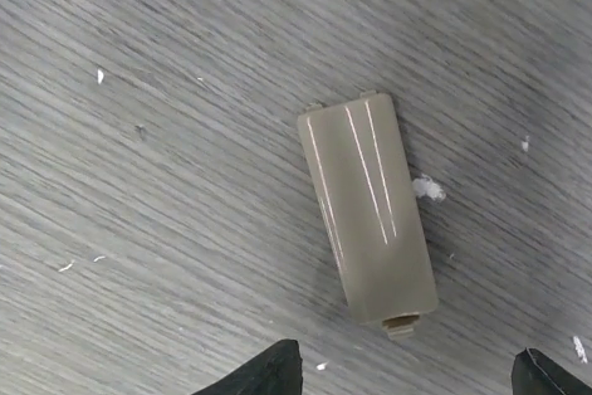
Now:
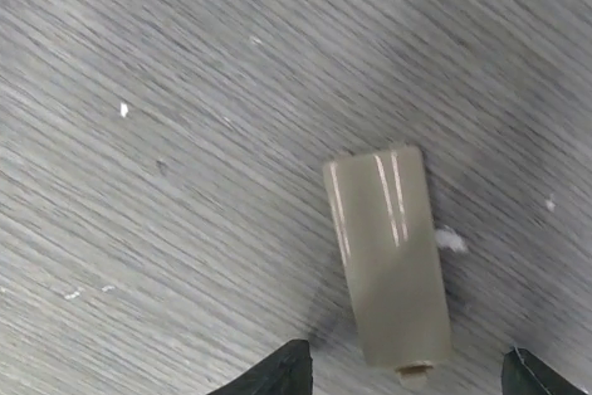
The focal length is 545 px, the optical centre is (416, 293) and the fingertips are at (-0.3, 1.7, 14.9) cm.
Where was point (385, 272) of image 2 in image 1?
[363, 224]
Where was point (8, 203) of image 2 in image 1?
out of view
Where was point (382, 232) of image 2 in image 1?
[358, 184]
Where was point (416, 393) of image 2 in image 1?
[406, 348]
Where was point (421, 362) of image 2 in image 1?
[408, 314]
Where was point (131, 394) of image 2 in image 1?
[129, 365]
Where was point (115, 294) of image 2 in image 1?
[106, 264]
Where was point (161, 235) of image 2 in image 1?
[145, 201]
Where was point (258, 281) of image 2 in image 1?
[243, 242]
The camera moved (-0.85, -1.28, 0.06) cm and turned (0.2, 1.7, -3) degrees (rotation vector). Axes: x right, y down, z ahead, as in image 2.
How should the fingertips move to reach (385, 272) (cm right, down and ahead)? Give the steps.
In image 1: (363, 224)
Lens distortion: small
Corrected for the turn = (363, 224) rotated by (-0.2, -1.7, 3) degrees = (350, 223)
Parallax in y = 223 − 272 = -49 px
Pixels from centre = 223 − 293 = -70 px
Depth = (focal length × move down − pixels from centre × move ahead) ÷ parallax = (545 × (-1.28) − (-70) × 0.06) ÷ (-49) = (-697.6 − (-4.2)) ÷ (-49) = -693.4 ÷ (-49) = 14.2 cm
Right of the camera = (x − centre x) × depth ÷ focal length = (385 − 416) × 14.2 ÷ 545 = -0.8 cm
Down from the camera = (y − centre y) × depth ÷ focal length = (272 − 293) × 14.2 ÷ 545 = -0.5 cm
Offset = (right, down, depth) − fingertips = (-0.8, -0.5, 14.2) − (-0.3, 1.7, 14.9) = (-0.5, -2.2, -0.7) cm
Would closing now pinch that exact spot? no
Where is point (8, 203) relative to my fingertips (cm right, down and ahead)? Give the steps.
In image 1: out of view, so can't triangulate
Estimated depth ≈ 14.0 cm
Right of the camera = (x − centre x) × depth ÷ focal length = (8 − 416) × 14.0 ÷ 545 = -10.5 cm
Down from the camera = (y − centre y) × depth ÷ focal length = (203 − 293) × 14.0 ÷ 545 = -2.3 cm
Offset = (right, down, depth) − fingertips = (-10.5, -2.3, 14.0) − (-0.3, 1.7, 14.9) = (-10.2, -4.0, -0.9) cm
Would closing now pinch that exact spot? no
